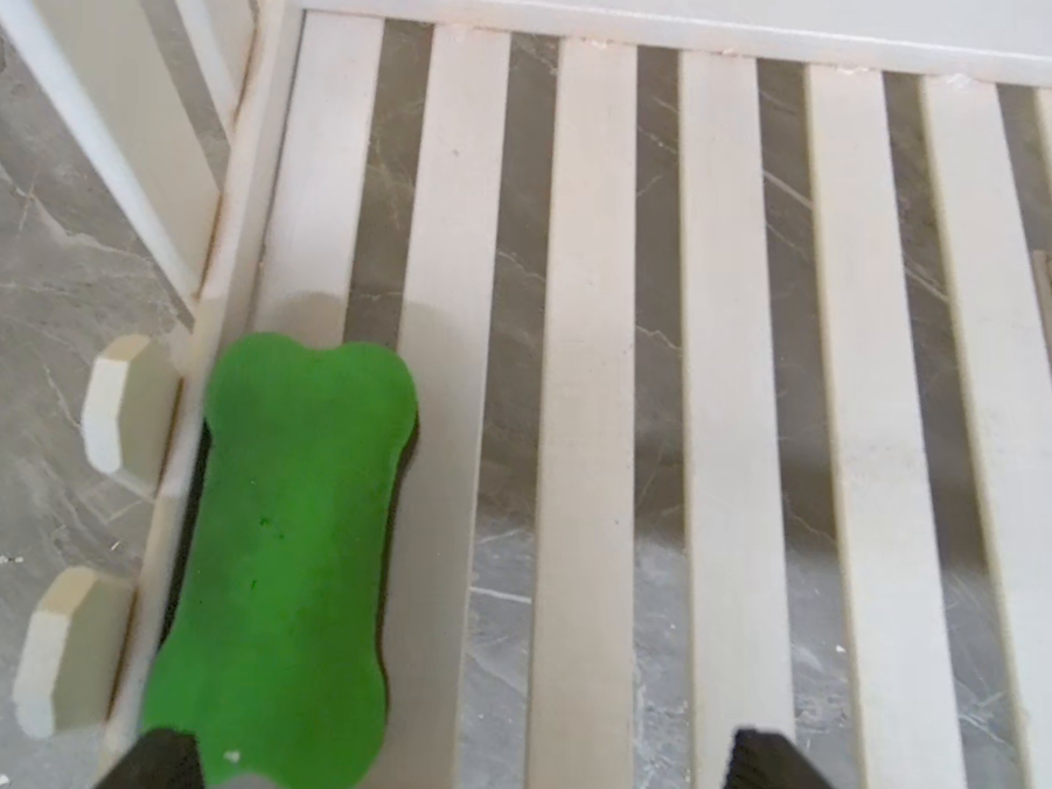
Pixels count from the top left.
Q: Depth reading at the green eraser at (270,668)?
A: Somewhere near 12.7 centimeters.
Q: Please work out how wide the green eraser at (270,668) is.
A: roughly 3.3 centimeters
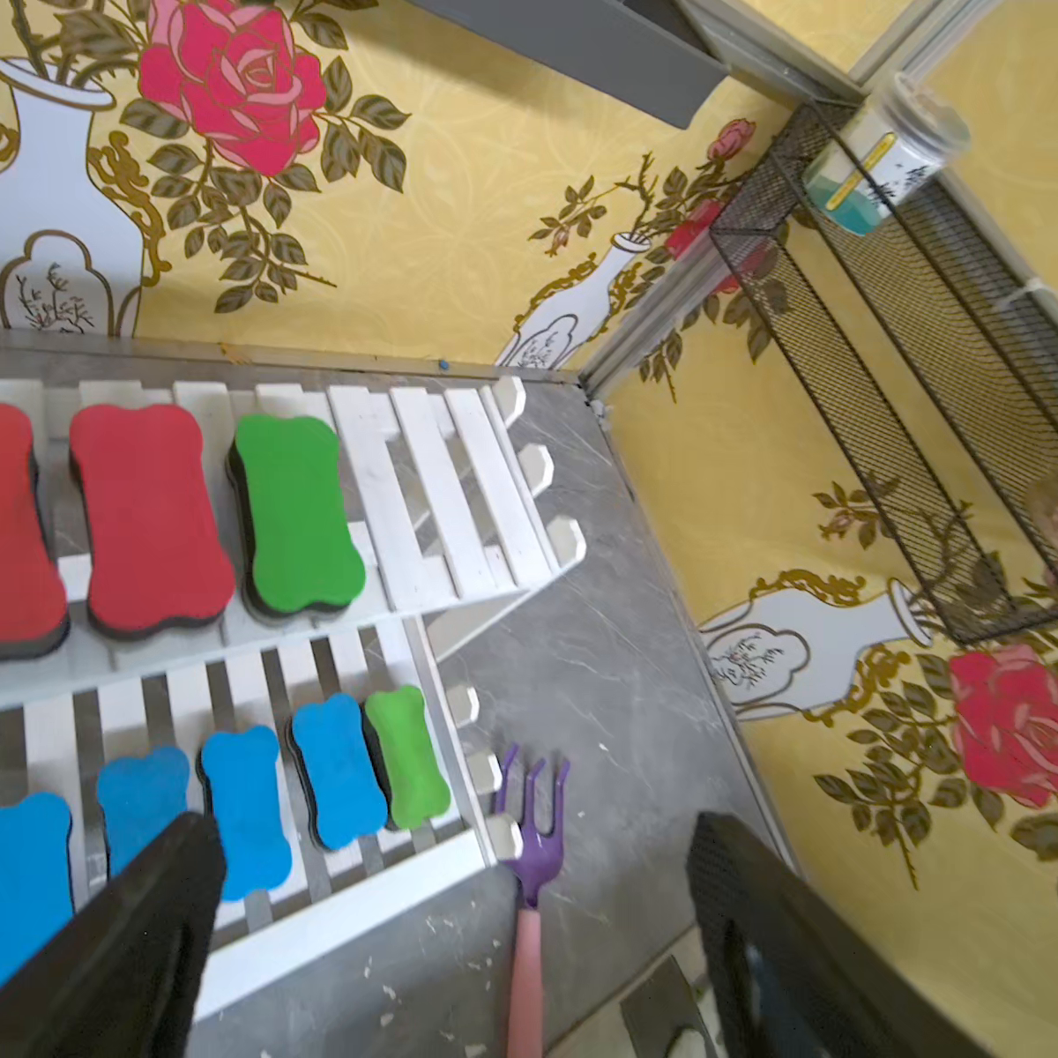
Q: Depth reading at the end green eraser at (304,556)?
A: Somewhere near 20.0 centimeters.
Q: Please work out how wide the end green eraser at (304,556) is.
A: roughly 3.5 centimeters
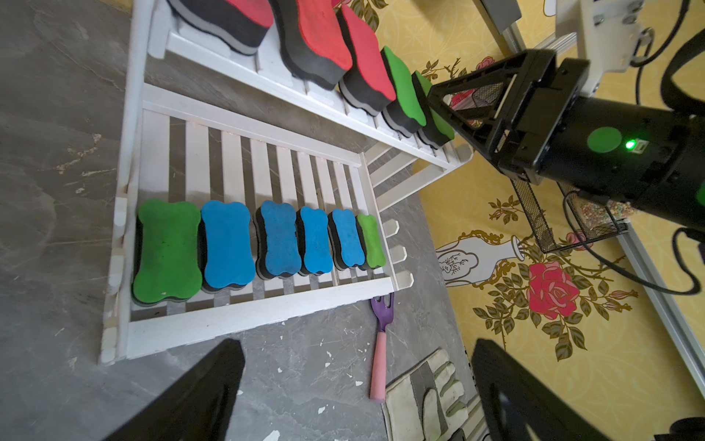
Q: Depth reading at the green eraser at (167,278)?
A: Somewhere near 16.9 centimeters.
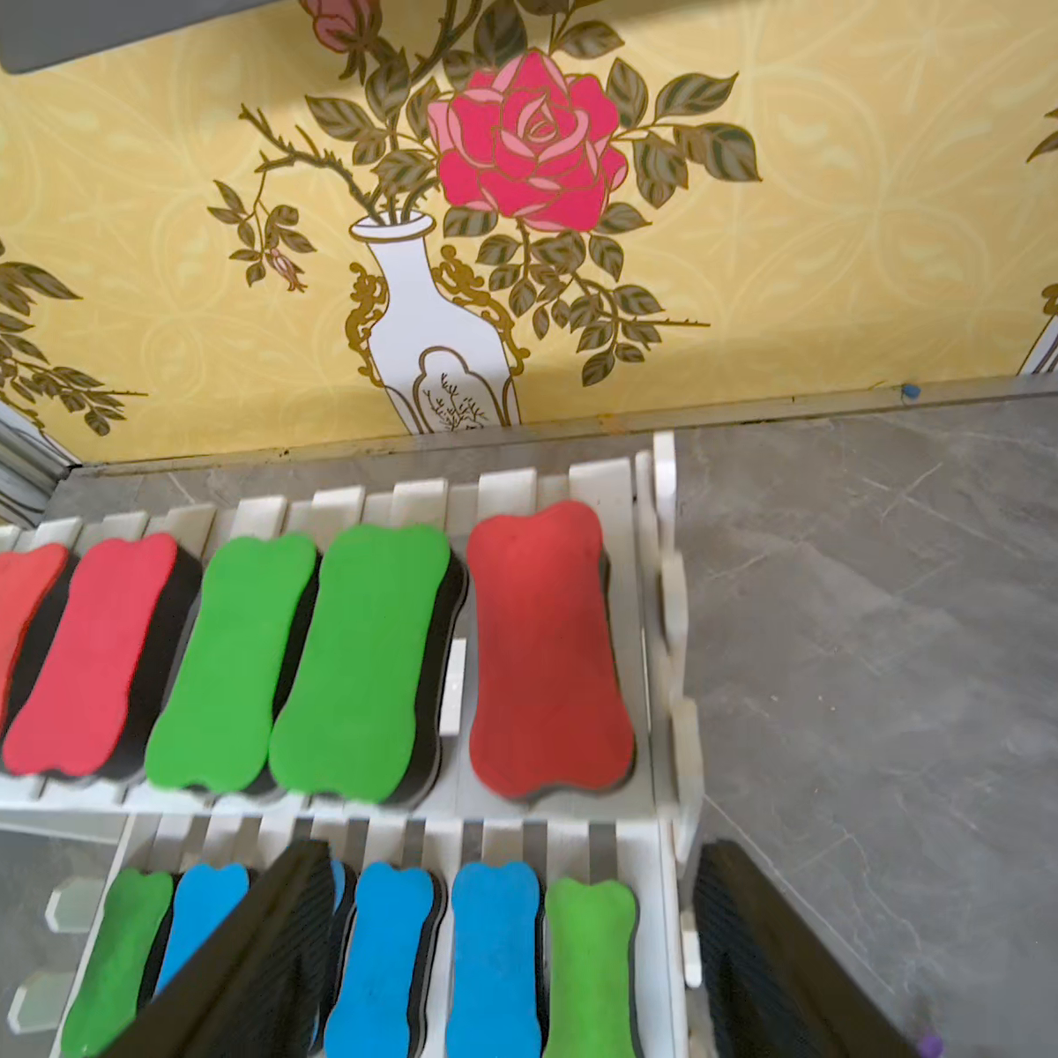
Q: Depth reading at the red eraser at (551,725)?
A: Somewhere near 14.3 centimeters.
